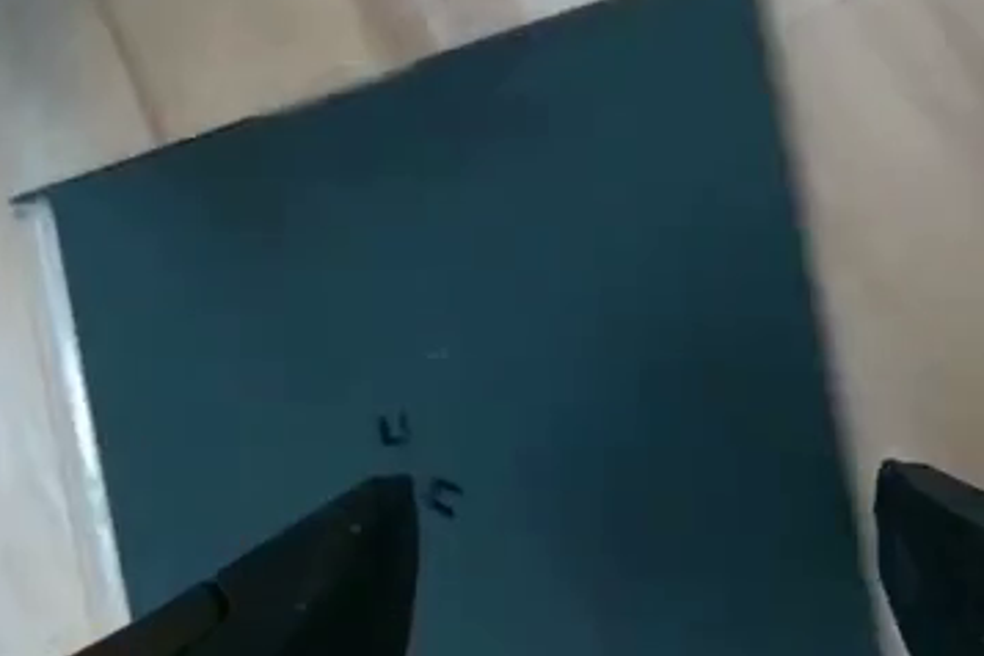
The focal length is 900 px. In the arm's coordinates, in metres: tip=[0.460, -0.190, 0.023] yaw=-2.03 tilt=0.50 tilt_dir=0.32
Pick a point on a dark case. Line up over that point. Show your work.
Dark case: at (497, 522)
Going straight down, the gripper lands at: (668, 473)
Offset right in the image ≈ -0.027 m
Offset up in the image ≈ -0.009 m
Image right, in the arm's axes = (cos(yaw), sin(yaw)) = (cos(-2.03), sin(-2.03)) = (-0.443, -0.896)
Image up, in the arm's axes = (-sin(yaw), cos(yaw)) = (0.896, -0.443)
Move = offset right × image right + offset up × image up = -0.027 × (-0.443, -0.896) + (-0.009) × (0.896, -0.443) = (0.004, 0.028) m
Target = tip + move = (0.460, -0.190) + (0.004, 0.028) = (0.464, -0.162) m
Length of the move = √(0.004² + 0.028²) = 0.028 m
Lined up already (within 0.02 m)? 0.028 ≥ 0.02, so no
